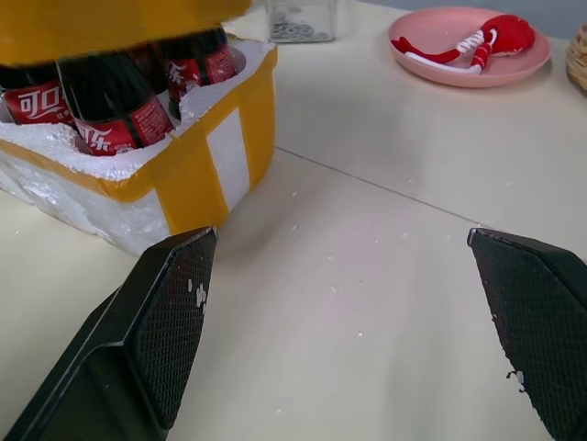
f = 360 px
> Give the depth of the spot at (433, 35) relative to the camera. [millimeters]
493 mm
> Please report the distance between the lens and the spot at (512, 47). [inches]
17.2 in
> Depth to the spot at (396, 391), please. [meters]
0.212 m
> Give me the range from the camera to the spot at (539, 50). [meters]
0.429 m
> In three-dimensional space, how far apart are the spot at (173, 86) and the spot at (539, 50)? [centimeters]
43.6 cm
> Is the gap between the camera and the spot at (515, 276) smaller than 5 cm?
No
